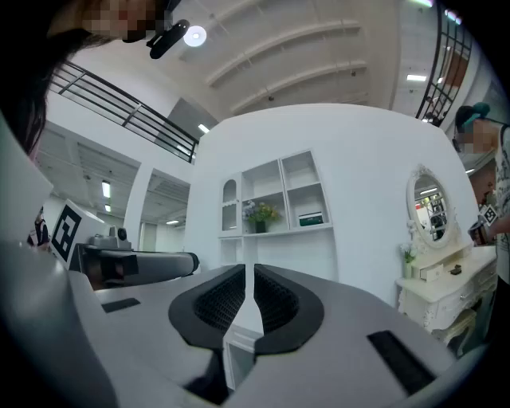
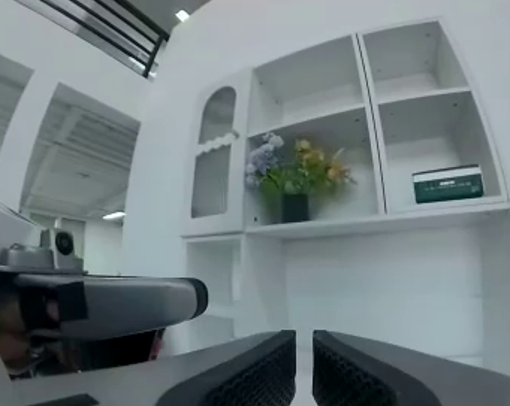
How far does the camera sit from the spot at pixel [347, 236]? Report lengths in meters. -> That's 0.712 metres.
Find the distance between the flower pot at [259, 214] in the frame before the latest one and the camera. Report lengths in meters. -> Roughly 1.041 metres from the viewpoint.
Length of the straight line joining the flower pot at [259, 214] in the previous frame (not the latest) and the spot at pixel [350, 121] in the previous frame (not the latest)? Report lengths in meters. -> The distance is about 1.434 metres.
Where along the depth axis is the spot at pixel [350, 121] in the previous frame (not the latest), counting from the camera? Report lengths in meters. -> That's 0.975 metres.
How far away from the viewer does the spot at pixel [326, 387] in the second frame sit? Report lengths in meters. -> Approximately 0.083 metres.
